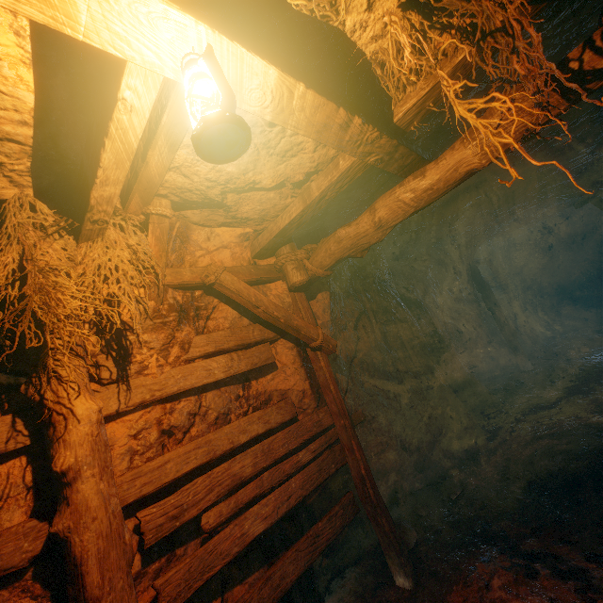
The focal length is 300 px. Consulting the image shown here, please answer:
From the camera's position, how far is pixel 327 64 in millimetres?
2035

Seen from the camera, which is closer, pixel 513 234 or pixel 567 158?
pixel 567 158

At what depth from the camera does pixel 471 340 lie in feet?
32.0

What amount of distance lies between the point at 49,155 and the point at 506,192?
25.6ft

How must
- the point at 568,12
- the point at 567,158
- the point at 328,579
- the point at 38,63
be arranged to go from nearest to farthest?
the point at 38,63
the point at 568,12
the point at 328,579
the point at 567,158

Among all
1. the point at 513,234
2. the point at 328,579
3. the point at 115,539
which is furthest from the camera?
the point at 513,234

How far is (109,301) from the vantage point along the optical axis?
8.52ft

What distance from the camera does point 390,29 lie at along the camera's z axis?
5.78 ft

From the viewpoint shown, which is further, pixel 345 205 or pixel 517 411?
pixel 517 411

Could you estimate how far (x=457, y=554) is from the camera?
3.52 m

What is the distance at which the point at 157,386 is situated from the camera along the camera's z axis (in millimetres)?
2781

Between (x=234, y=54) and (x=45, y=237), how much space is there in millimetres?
1803

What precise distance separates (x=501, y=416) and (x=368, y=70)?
7.44m

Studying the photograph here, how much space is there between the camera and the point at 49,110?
1745 millimetres

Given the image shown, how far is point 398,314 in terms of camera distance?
667 cm

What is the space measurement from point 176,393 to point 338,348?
281 centimetres

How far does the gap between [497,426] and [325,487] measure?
4.29 m

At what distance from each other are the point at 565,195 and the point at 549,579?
9691 mm

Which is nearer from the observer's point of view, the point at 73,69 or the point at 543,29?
the point at 73,69

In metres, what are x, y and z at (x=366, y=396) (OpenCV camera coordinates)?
(1.17, 1.69, 5.39)

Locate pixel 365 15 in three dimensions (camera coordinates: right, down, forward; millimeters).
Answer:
(393, -1768, 1864)

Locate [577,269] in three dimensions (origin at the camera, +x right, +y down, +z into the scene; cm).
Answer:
(1130, -129, 1237)

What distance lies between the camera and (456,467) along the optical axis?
543 centimetres
